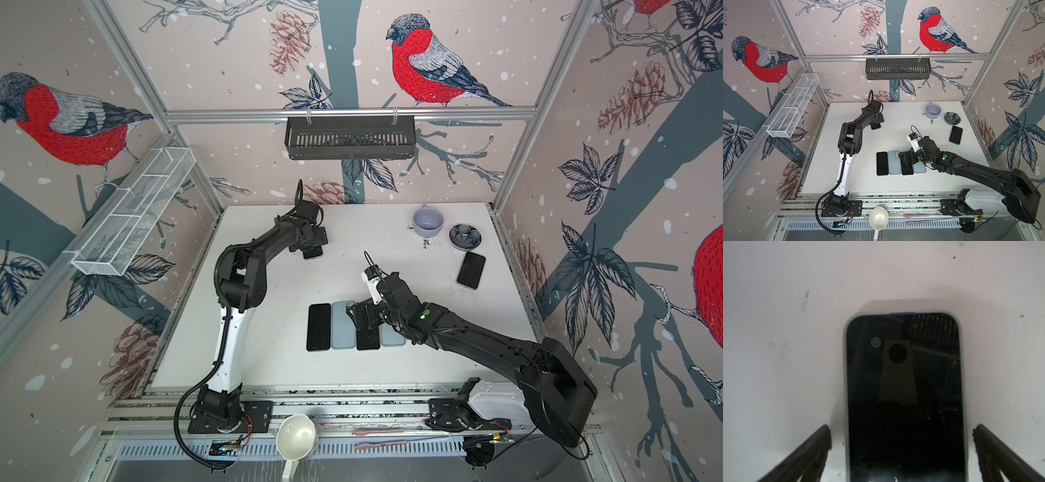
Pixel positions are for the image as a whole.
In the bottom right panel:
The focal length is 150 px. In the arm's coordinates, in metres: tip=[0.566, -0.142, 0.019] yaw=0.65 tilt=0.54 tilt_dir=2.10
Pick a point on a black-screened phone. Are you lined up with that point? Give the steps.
Black-screened phone: at (903, 390)
Going straight down, the gripper lands at: (900, 433)
Offset right in the picture ≈ 0.001 m
Offset up in the picture ≈ 0.027 m
Picture right, in the arm's axes = (cos(yaw), sin(yaw)) = (cos(0.65), sin(0.65)) = (0.796, 0.605)
Picture up, in the arm's axes = (-sin(yaw), cos(yaw)) = (-0.605, 0.796)
Move = offset right * picture right + offset up * picture up = 0.001 * (0.796, 0.605) + 0.027 * (-0.605, 0.796) = (-0.016, 0.022) m
Target = tip + move = (0.566, -0.142) + (-0.016, 0.022) = (0.550, -0.120) m
Distance to move = sqrt((-0.016)^2 + 0.022^2) = 0.027 m
Lined up (within 0.02 m)? 0.027 >= 0.02, so no
